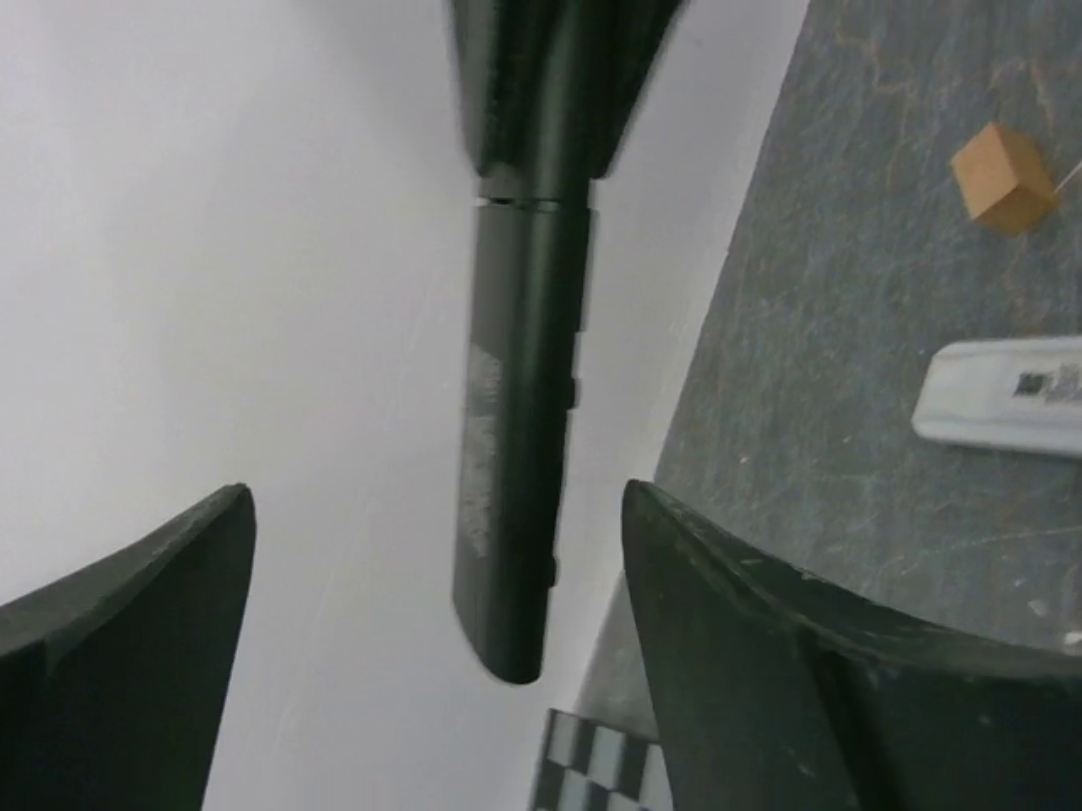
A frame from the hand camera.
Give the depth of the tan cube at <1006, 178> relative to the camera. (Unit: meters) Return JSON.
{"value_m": 0.342}
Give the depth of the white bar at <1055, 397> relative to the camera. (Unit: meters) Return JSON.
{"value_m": 0.286}
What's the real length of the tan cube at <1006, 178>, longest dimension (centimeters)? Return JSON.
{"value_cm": 5.4}
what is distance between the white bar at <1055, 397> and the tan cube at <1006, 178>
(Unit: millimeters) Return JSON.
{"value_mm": 121}
